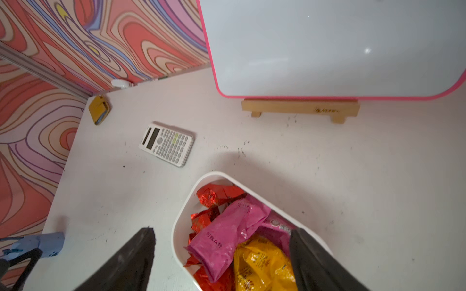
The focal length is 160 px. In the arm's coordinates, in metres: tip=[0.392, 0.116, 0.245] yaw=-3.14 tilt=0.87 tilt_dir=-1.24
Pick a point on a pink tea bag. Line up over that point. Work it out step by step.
Pink tea bag: at (212, 246)
Where the gripper would land: (268, 220)
Error right in the image ≈ -0.069 m
Error up in the image ≈ -0.029 m
Image right, in the arm's axes = (cos(yaw), sin(yaw)) = (cos(-3.14), sin(-3.14)) = (-1.000, -0.002)
Image up, in the arm's axes = (-sin(yaw), cos(yaw)) = (0.002, -1.000)
Move = error right × image right + error up × image up = -0.069 × (-1.000, -0.002) + (-0.029) × (0.002, -1.000) = (0.069, 0.029) m
New position = tip + move = (0.392, 0.116) + (0.069, 0.029) = (0.461, 0.145) m
Length of the move = √(0.069² + 0.029²) = 0.075 m
Lined up before the move (within 0.02 m)? 0.075 ≥ 0.02, so no
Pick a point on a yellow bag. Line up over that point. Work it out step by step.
Yellow bag: at (262, 265)
Where the gripper would land: (268, 220)
Error right in the image ≈ -0.007 m
Error up in the image ≈ -0.050 m
Image right, in the arm's axes = (cos(yaw), sin(yaw)) = (cos(-3.14), sin(-3.14)) = (-1.000, -0.002)
Image up, in the arm's axes = (-sin(yaw), cos(yaw)) = (0.002, -1.000)
Move = error right × image right + error up × image up = -0.007 × (-1.000, -0.002) + (-0.050) × (0.002, -1.000) = (0.007, 0.050) m
New position = tip + move = (0.392, 0.116) + (0.007, 0.050) = (0.399, 0.166) m
Length of the move = √(0.007² + 0.050²) = 0.050 m
Lined up before the move (within 0.02 m)? 0.050 ≥ 0.02, so no
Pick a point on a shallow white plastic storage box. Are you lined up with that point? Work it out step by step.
Shallow white plastic storage box: at (193, 208)
Where the gripper would land: (268, 220)
Error right in the image ≈ -0.150 m
Error up in the image ≈ 0.014 m
Image right, in the arm's axes = (cos(yaw), sin(yaw)) = (cos(-3.14), sin(-3.14)) = (-1.000, -0.002)
Image up, in the arm's axes = (-sin(yaw), cos(yaw)) = (0.002, -1.000)
Move = error right × image right + error up × image up = -0.150 × (-1.000, -0.002) + 0.014 × (0.002, -1.000) = (0.150, -0.014) m
New position = tip + move = (0.392, 0.116) + (0.150, -0.014) = (0.542, 0.102) m
Length of the move = √(0.150² + (-0.014)²) = 0.151 m
Lined up (within 0.02 m)? 0.151 ≥ 0.02, so no
